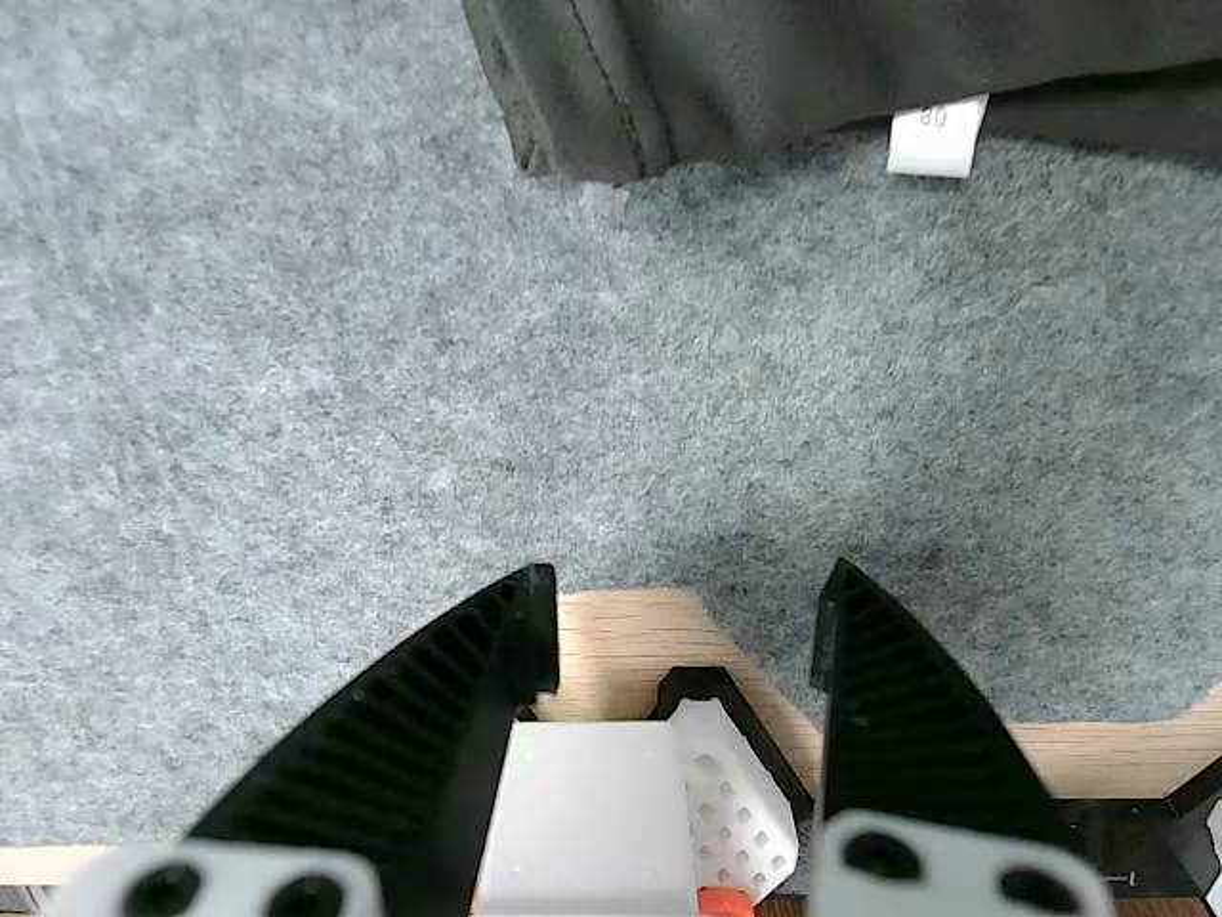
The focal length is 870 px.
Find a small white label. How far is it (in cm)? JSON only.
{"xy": [936, 140], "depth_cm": 15.4}
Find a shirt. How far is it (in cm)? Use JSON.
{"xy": [764, 58], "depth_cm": 14.8}
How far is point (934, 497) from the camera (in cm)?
19.7
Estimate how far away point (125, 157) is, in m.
0.161
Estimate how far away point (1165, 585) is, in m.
0.209
